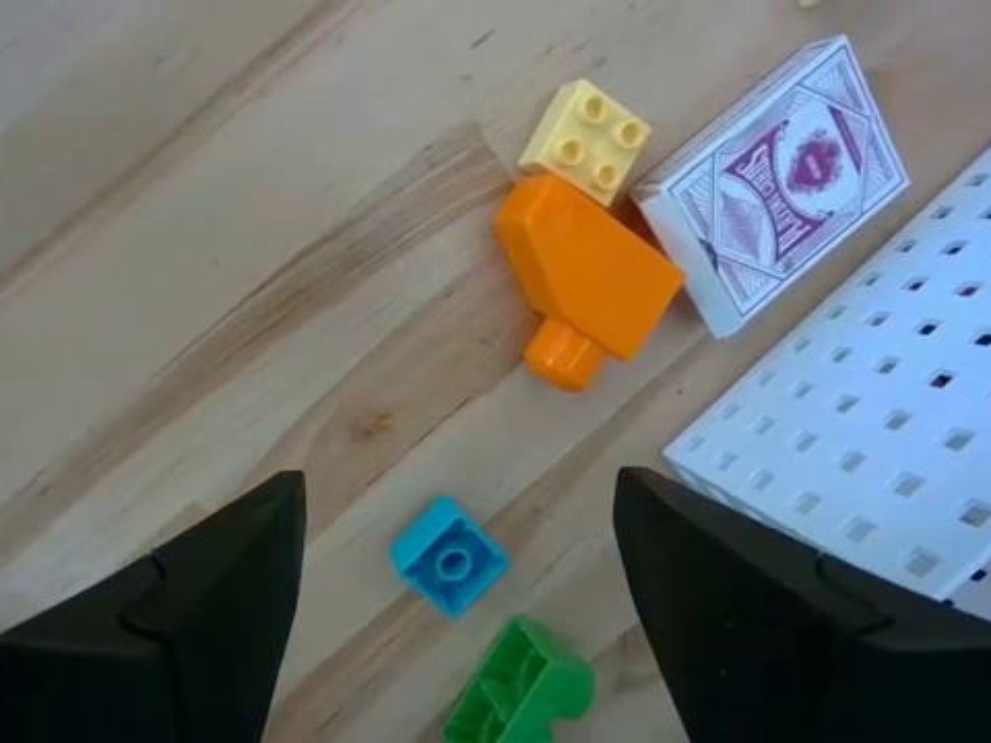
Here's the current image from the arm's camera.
Input: Report the horizontal and vertical correction that brings the gripper in line with the yellow block at pixel <585, 135>. Reply in plain English.
Output: Move the gripper 5.0 centimetres right and 5.6 centimetres up.
Input: Figure out the three-component gripper-frame offset to the playing-card pack. Reply in plain English.
Output: It's 12.5 centimetres right, 4.2 centimetres up and 16.0 centimetres forward.
Input: Which is closest to the pincers, the green block at pixel <521, 677> or the small blue block at pixel <449, 558>? Reply in plain English.
Output: Closest is the small blue block.
Input: Left of the end effector or right of it, where's the orange block at pixel <587, 279>? Reply in plain English.
Output: Easy: right.
Input: How far is the orange block at pixel <587, 279> displaced vertically from the end effector's aim, in the end effector frame? Reply in plain English.
Output: Nudge it 0.9 centimetres up.
